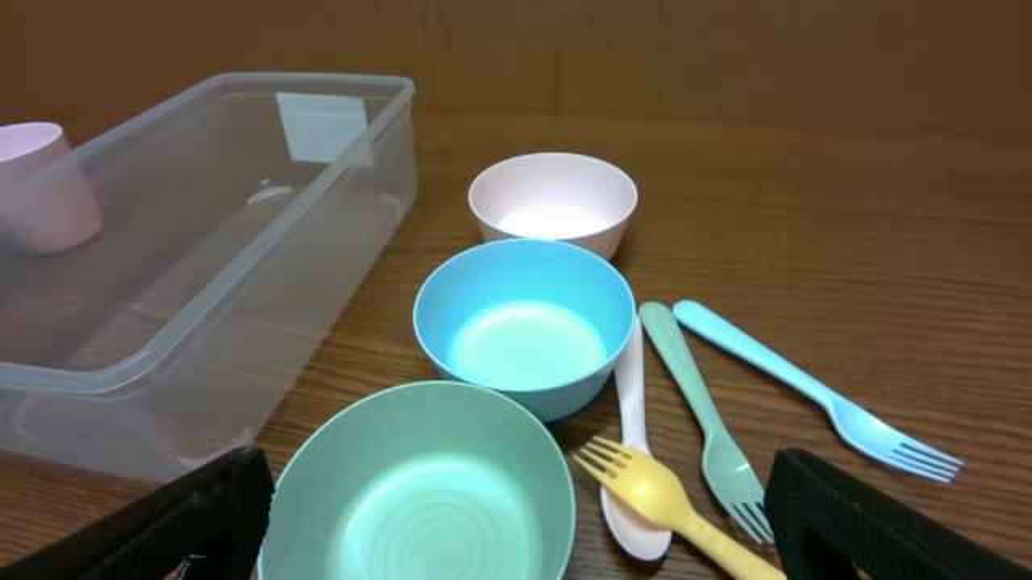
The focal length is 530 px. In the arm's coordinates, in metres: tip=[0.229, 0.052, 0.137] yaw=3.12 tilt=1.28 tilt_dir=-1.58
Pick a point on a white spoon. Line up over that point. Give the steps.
White spoon: at (642, 538)
Going straight down, the gripper lands: below the picture
Offset right in the picture ≈ 0.051 m
Offset up in the picture ≈ 0.048 m
Picture right, in the arm's axes = (cos(yaw), sin(yaw)) = (cos(3.12), sin(3.12)) = (-1.000, 0.022)
Picture up, in the arm's axes = (-sin(yaw), cos(yaw)) = (-0.022, -1.000)
Move = offset right × picture right + offset up × picture up = 0.051 × (-1.000, 0.022) + 0.048 × (-0.022, -1.000) = (-0.052, -0.047) m
Goal = tip + move = (0.229, 0.052) + (-0.052, -0.047) = (0.177, 0.005) m
Length of the move = √((-0.052)² + (-0.047)²) = 0.070 m
Already lined up (within 0.02 m)? 0.070 ≥ 0.02, so no
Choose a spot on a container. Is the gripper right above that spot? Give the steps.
Container: at (202, 339)
Going straight down, the gripper lands: below the picture
Offset right in the picture ≈ -0.127 m
Offset up in the picture ≈ 0.095 m
Picture right, in the arm's axes = (cos(yaw), sin(yaw)) = (cos(3.12), sin(3.12)) = (-1.000, 0.022)
Picture up, in the arm's axes = (-sin(yaw), cos(yaw)) = (-0.022, -1.000)
Move = offset right × picture right + offset up × picture up = -0.127 × (-1.000, 0.022) + 0.095 × (-0.022, -1.000) = (0.125, -0.098) m
Goal = tip + move = (0.229, 0.052) + (0.125, -0.098) = (0.354, -0.046) m
Length of the move = √(0.125² + (-0.098)²) = 0.159 m
Lined up (within 0.02 m)? 0.159 ≥ 0.02, so no
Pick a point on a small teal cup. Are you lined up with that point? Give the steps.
Small teal cup: at (524, 303)
Going straight down, the gripper lands: below the picture
Offset right in the picture ≈ 0.004 m
Offset up in the picture ≈ 0.204 m
Picture right, in the arm's axes = (cos(yaw), sin(yaw)) = (cos(3.12), sin(3.12)) = (-1.000, 0.022)
Picture up, in the arm's axes = (-sin(yaw), cos(yaw)) = (-0.022, -1.000)
Move = offset right × picture right + offset up × picture up = 0.004 × (-1.000, 0.022) + 0.204 × (-0.022, -1.000) = (-0.008, -0.204) m
Goal = tip + move = (0.229, 0.052) + (-0.008, -0.204) = (0.221, -0.152) m
Length of the move = √((-0.008)² + (-0.204)²) = 0.204 m
Lined up (within 0.02 m)? 0.204 ≥ 0.02, so no
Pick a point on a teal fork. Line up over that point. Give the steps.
Teal fork: at (729, 474)
Going straight down, the gripper lands: below the picture
Offset right in the picture ≈ 0.097 m
Offset up in the picture ≈ 0.078 m
Picture right, in the arm's axes = (cos(yaw), sin(yaw)) = (cos(3.12), sin(3.12)) = (-1.000, 0.022)
Picture up, in the arm's axes = (-sin(yaw), cos(yaw)) = (-0.022, -1.000)
Move = offset right × picture right + offset up × picture up = 0.097 × (-1.000, 0.022) + 0.078 × (-0.022, -1.000) = (-0.099, -0.076) m
Goal = tip + move = (0.229, 0.052) + (-0.099, -0.076) = (0.130, -0.024) m
Length of the move = √((-0.099)² + (-0.076)²) = 0.125 m
Already lined up (within 0.02 m)? 0.125 ≥ 0.02, so no
